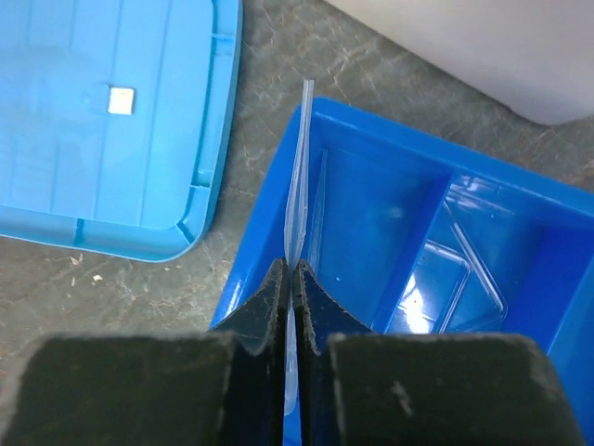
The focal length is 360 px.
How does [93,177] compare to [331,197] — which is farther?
[93,177]

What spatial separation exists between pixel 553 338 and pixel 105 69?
36.3 cm

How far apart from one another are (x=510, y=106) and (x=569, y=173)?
0.204 ft

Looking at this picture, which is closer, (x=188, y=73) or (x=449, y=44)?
(x=449, y=44)

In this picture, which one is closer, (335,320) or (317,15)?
(335,320)

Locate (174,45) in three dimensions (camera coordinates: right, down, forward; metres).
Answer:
(-0.094, -0.140, 0.281)

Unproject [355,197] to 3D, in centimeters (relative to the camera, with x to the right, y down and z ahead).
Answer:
(4.4, -2.0, 26.6)

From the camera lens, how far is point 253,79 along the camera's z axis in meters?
0.28

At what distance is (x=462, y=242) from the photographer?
254 millimetres

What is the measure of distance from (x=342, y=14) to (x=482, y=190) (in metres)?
0.17

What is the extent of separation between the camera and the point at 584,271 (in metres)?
0.19

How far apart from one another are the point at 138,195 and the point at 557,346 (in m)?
0.32

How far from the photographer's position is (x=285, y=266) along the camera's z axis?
0.14 metres

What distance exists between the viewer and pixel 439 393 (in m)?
0.03

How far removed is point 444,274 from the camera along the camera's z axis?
0.26 m

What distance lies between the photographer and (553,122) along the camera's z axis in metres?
0.24

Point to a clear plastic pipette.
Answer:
[299,177]

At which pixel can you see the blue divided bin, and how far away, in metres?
(371, 214), 0.265 metres

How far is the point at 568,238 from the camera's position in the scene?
216mm
